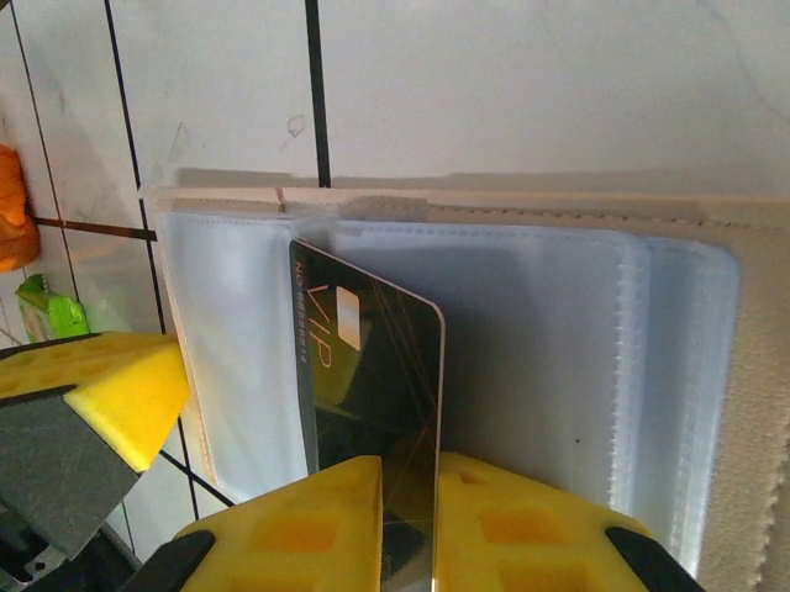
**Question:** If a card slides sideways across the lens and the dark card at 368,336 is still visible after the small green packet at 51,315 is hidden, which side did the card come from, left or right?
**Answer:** left

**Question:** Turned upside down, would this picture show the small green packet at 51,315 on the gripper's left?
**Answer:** no

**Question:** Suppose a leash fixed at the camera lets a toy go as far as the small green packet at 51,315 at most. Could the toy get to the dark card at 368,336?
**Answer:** yes

